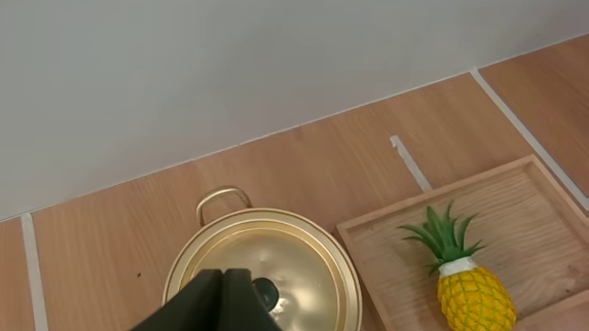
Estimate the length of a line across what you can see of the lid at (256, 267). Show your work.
Actual size ~ 16.5 cm
Edges: (188, 240), (362, 310)
Apparent size = sqrt((362 - 188)**2 + (310 - 240)**2) = 188 px
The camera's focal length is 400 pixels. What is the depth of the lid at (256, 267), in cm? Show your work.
Distance = focal length * actual size / apparent size = 400 * 16.5 / 188 = 35.1 cm
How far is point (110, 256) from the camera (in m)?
0.438
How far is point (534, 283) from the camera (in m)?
0.415
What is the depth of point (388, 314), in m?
0.401
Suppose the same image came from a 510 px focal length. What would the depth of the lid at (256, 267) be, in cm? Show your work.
Distance = focal length * actual size / apparent size = 510 * 16.5 / 188 = 44.8 cm
